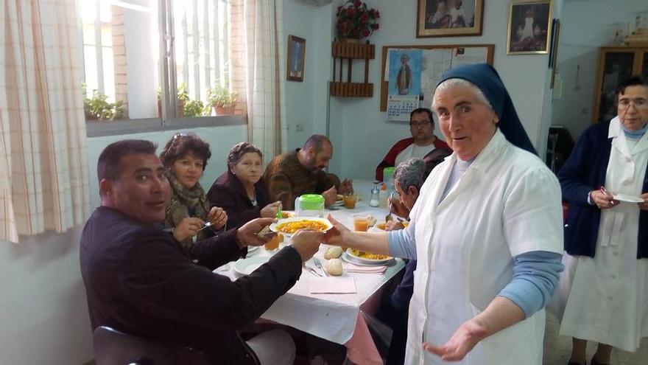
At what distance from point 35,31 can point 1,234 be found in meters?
0.90

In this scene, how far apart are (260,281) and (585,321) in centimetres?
198

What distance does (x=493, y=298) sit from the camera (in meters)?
1.22

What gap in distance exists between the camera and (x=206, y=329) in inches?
52.8

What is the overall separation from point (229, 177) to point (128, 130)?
664 millimetres

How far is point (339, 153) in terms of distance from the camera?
17.3ft

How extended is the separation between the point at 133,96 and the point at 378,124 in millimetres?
2885

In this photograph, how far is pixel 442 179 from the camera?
1.39 m

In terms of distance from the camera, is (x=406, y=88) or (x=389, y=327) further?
(x=406, y=88)

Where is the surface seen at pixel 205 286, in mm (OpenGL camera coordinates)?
(-315, -275, -1204)

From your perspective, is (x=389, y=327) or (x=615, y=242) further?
(x=615, y=242)

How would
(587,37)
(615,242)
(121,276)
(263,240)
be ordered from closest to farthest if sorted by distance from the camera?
(121,276) < (263,240) < (615,242) < (587,37)

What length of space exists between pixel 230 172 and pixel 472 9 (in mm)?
3186

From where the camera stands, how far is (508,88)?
4.51 meters

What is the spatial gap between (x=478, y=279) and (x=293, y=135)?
11.1ft

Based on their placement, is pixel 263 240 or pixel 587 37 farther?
pixel 587 37

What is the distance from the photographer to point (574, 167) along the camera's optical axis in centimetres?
244

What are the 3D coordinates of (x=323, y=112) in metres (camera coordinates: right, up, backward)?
(0.00, 0.74, -4.82)

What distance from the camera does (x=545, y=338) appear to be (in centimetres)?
290

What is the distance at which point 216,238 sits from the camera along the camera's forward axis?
185 cm

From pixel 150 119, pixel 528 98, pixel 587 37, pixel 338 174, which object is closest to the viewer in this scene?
pixel 150 119

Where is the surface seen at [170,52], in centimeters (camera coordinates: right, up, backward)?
(-100, 85, -297)

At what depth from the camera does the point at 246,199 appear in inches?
104
